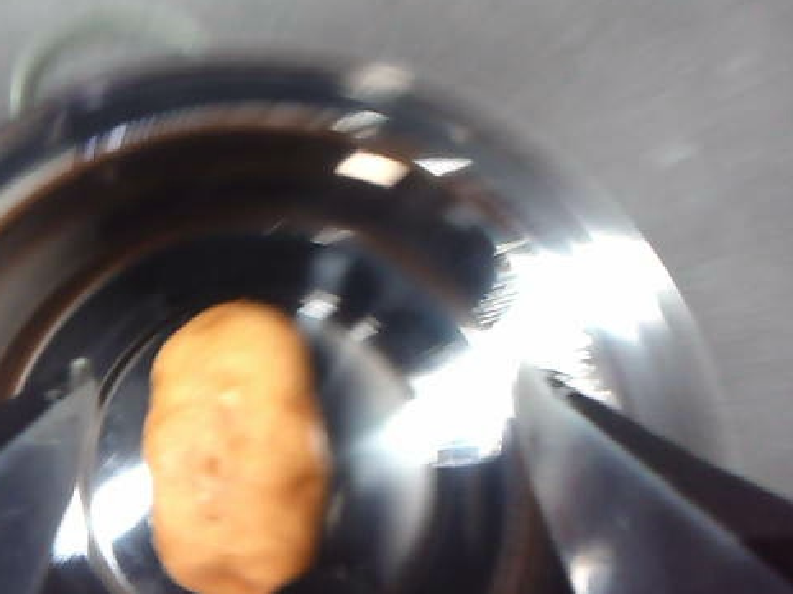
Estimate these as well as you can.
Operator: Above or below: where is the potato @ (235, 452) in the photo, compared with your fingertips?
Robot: below
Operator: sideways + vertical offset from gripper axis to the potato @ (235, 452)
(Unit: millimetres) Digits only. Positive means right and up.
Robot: -22, -66
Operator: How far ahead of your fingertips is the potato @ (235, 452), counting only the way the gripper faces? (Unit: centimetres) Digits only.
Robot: 6.7
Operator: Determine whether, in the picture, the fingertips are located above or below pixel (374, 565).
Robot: above
